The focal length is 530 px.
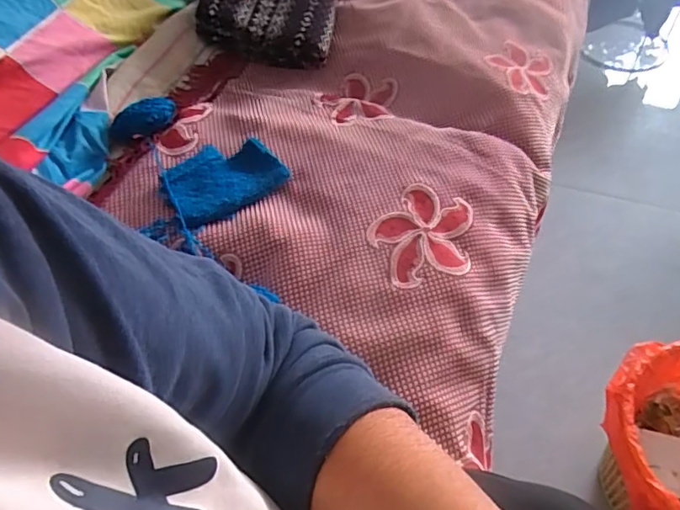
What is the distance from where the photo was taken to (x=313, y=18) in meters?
0.855

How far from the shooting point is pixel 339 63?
87.0cm

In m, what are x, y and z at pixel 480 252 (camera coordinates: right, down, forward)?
(0.175, -0.003, 0.652)

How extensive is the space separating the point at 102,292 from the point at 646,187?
4.647 feet

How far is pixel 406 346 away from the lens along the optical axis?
59.0 centimetres

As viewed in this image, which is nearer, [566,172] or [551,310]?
[551,310]

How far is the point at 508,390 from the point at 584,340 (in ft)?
0.601

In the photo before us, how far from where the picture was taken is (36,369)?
14.5 centimetres

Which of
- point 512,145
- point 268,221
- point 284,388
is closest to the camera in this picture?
point 284,388

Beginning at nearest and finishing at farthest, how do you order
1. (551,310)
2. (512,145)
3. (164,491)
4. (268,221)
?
1. (164,491)
2. (268,221)
3. (512,145)
4. (551,310)

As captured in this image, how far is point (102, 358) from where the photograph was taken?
168 mm

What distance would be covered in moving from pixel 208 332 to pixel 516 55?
86.1 cm

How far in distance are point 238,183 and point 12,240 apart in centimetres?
52.7

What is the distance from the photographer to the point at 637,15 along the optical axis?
1.491m

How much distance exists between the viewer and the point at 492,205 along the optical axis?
0.686m

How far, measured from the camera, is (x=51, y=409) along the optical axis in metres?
0.150

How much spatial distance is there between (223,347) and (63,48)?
0.749 m

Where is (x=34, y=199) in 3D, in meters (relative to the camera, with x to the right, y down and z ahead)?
(-0.095, -0.017, 0.170)

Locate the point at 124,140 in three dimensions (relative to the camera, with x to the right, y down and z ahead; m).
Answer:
(-0.310, -0.166, 0.781)

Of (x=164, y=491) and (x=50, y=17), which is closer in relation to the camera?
(x=164, y=491)

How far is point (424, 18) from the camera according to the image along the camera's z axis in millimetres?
854

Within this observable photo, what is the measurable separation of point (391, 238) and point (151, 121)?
40.2cm

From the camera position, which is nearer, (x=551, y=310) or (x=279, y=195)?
(x=279, y=195)
